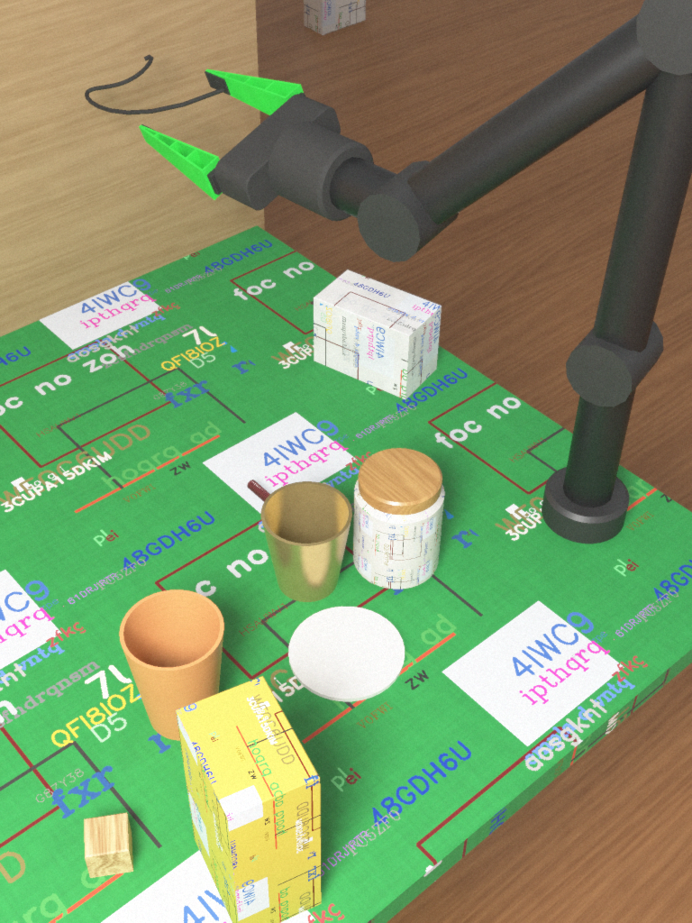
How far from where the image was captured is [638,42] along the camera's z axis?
0.81 metres

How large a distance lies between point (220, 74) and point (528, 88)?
2.25 meters

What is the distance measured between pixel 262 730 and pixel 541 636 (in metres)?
0.35

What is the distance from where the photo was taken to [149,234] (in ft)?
4.61

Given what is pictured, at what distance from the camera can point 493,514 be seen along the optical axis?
1139mm

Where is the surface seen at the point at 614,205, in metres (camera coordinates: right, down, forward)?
(0.622, -0.591, 2.764)

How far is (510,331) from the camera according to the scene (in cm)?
240.2

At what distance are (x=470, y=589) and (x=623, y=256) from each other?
326 millimetres

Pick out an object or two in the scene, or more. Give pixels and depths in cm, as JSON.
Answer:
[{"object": "box", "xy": [252, 803], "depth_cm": 72.6}]

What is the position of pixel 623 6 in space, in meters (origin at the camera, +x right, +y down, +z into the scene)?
(0.840, -1.378, 3.623)

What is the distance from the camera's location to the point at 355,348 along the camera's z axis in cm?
126.1

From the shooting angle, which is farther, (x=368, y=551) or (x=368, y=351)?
(x=368, y=351)

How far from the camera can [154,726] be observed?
0.95 m

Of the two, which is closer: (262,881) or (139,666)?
(262,881)

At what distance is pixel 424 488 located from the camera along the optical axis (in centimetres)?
100.7

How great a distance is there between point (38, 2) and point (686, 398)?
58.14 inches

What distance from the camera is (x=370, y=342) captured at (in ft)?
4.08

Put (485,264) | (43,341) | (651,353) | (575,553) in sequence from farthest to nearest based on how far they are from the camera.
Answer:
(485,264) > (43,341) > (575,553) > (651,353)
